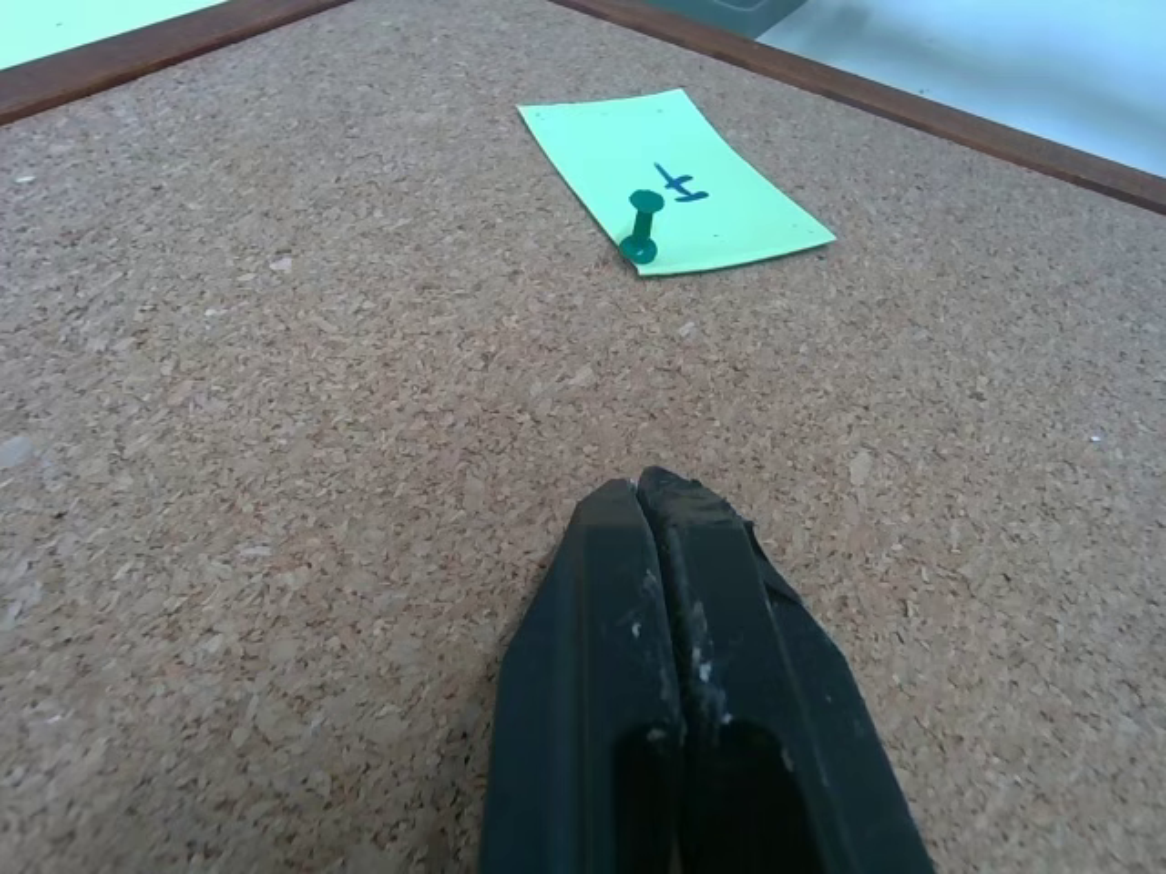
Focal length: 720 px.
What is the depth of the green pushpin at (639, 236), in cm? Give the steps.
Real size ≈ 1.5 cm
Endpoints: (636, 265), (645, 190)
Size in the image = sqrt((645 - 636)^2 + (265 - 190)^2) = 76 px
Depth = focal length * real size / size in the image = 720 * 1.5 / 76 = 14.2 cm
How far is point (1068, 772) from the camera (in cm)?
9.1
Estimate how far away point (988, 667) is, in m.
0.099
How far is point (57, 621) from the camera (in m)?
0.086
